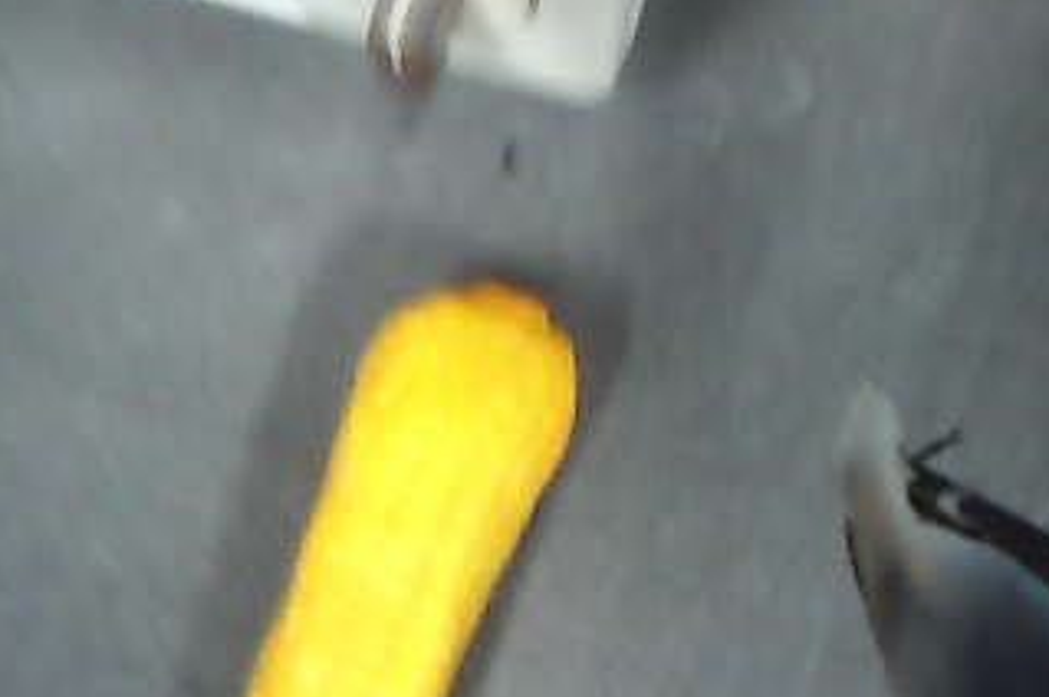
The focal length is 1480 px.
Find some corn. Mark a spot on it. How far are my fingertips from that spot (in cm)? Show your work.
Where the fingertips would meet: pixel (356, 478), depth ≈ 13.4 cm
Corn: pixel (458, 409), depth ≈ 28.4 cm
Forward = object depth - fingertip depth = 28.4 - 13.4 = 15.0 cm
Right of the fingertips ≈ 1.9 cm
Down from the fingertips ≈ 1.6 cm
Straight-line distance = √(forward² + right² + down²) = √(15.0² + 1.9² + 1.6²) = 15.2 cm
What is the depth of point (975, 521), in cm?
11.4
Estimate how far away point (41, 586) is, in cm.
31.4
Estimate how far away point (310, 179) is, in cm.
33.0
